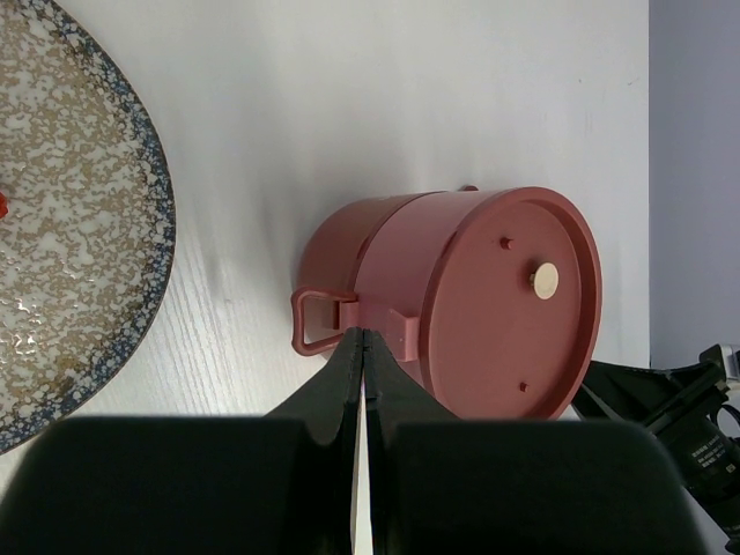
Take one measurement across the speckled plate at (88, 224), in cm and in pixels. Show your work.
True size ≈ 20.1 cm
Edges: (87, 35), (87, 398)
Size in the image = 398 − 35 = 363 px
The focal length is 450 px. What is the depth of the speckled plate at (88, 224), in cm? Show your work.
Depth = focal length × true size ÷ size in the image = 450 × 20.1 ÷ 363 = 24.9 cm
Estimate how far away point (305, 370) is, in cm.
36.0
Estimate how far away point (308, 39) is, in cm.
33.0
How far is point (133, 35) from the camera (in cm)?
26.8
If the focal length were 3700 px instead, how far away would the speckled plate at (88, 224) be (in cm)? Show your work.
Depth = focal length × true size ÷ size in the image = 3700 × 20.1 ÷ 363 = 204.9 cm
